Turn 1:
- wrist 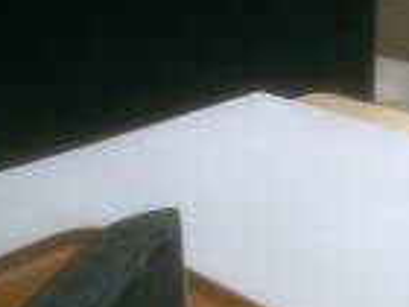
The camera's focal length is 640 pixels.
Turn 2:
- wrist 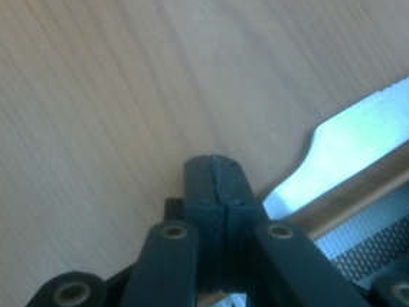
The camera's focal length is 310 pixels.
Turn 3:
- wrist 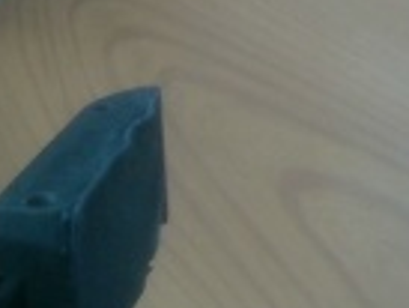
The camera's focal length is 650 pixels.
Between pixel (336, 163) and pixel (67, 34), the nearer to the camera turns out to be pixel (336, 163).
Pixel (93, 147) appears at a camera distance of 8.4 centimetres.
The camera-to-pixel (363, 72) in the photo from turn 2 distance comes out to 12.2 centimetres.
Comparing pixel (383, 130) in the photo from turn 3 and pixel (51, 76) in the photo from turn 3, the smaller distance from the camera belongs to pixel (383, 130) in the photo from turn 3.
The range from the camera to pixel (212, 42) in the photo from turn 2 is 12.0 centimetres.
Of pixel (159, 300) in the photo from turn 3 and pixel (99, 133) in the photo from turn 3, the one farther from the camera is pixel (159, 300) in the photo from turn 3.
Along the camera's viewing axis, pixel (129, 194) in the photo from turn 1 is 53.6 centimetres out.
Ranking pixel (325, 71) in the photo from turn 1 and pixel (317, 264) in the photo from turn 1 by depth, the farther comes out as pixel (325, 71) in the photo from turn 1.
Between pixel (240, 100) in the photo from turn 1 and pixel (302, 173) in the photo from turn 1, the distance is 22.0 centimetres.
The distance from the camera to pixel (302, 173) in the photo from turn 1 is 53.5 centimetres.
